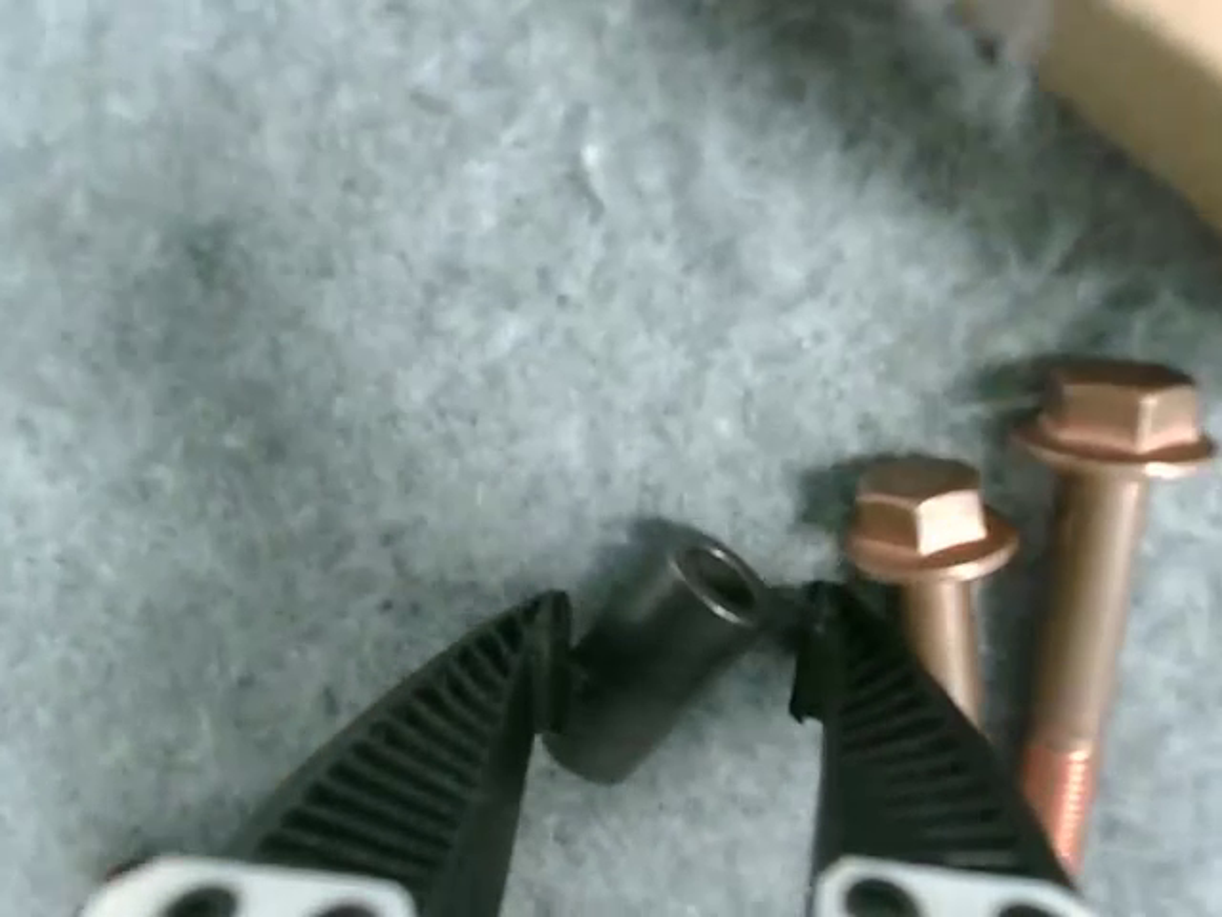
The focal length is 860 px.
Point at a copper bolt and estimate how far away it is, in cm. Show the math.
Location: (927, 535)
Opposite edges: (902, 611), (1015, 533)
Apparent size = √((1015 - 902)² + (611 - 533)²) = 137 px
Real size ≈ 1.7 cm
Distance from the camera = focal length · real size / apparent size = 860 · 1.7 / 137 = 10.7 cm
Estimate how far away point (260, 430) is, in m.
0.13
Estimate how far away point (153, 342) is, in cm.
13.0
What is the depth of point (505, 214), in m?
0.11
